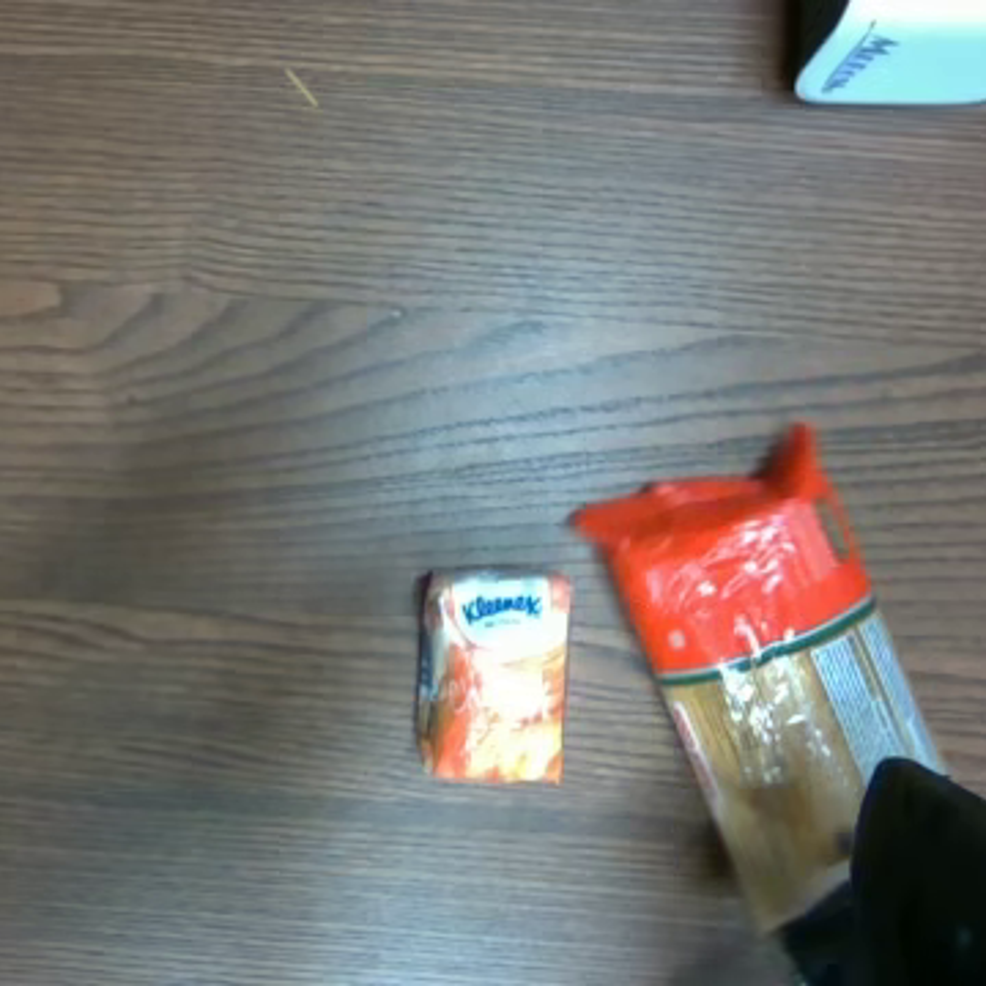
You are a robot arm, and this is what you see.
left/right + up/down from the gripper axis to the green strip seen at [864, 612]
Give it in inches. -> In gripper coordinates, pointing the fingers straight at the green strip seen at [864, 612] calls for a shift of 7.2 in right and 4.3 in down.
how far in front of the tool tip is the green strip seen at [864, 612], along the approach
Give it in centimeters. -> Around 20.5 cm forward.
